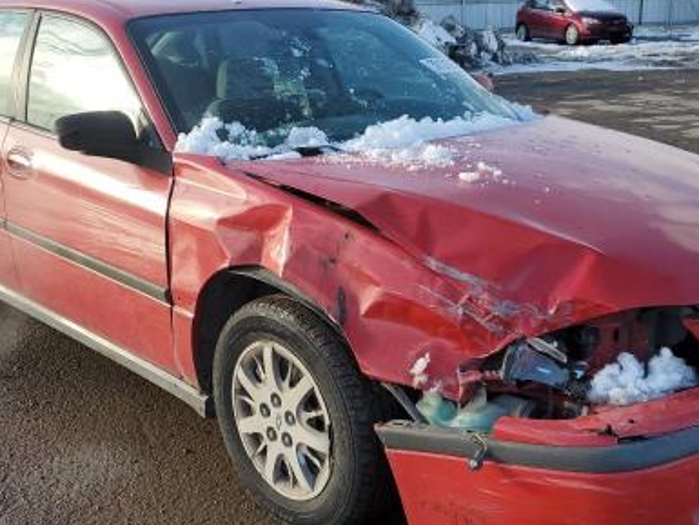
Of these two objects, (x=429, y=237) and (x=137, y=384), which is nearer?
(x=429, y=237)

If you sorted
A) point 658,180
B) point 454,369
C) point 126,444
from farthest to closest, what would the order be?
point 126,444
point 658,180
point 454,369

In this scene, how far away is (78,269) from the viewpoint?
3.57 meters

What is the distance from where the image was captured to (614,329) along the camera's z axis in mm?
2341

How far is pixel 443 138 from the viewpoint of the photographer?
3.40 m

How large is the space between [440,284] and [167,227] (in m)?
1.11

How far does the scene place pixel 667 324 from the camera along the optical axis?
236 centimetres

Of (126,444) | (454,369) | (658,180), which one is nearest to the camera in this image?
(454,369)

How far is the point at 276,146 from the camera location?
324 centimetres

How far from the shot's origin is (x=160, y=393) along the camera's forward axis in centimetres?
401

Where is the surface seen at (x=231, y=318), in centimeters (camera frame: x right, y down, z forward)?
(-37, 18, 294)

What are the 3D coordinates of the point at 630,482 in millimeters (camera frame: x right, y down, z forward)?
(646, 504, 2103)

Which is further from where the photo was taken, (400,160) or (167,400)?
(167,400)

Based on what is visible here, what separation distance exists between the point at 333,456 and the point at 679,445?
0.99m

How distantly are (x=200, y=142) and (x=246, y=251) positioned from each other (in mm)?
519

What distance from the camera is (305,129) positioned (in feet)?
11.0

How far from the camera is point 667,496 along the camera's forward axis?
84.2 inches

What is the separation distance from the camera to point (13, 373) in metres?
4.27

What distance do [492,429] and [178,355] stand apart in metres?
1.33

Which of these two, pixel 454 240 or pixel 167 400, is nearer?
pixel 454 240

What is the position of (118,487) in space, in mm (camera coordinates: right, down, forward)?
(-808, 790, 3255)

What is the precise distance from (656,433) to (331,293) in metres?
0.93

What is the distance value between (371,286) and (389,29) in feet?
6.94
